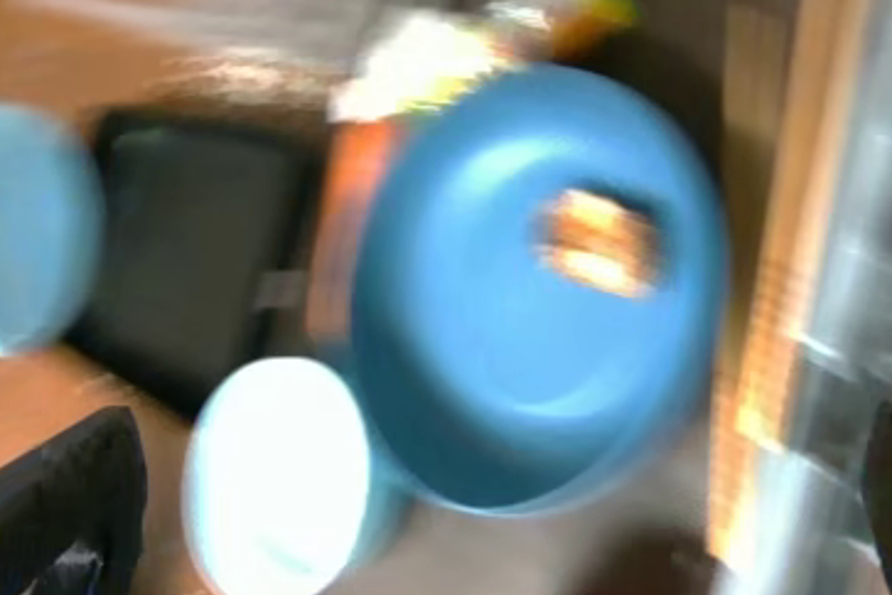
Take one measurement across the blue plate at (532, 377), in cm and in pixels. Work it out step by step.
Actual span ~ 19.4 cm
Edges: (494, 513), (583, 71)
Span in pixels = sqrt((583 - 494)**2 + (513 - 71)**2) = 451 px
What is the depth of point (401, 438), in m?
0.383
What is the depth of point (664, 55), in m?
0.394
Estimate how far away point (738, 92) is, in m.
0.367
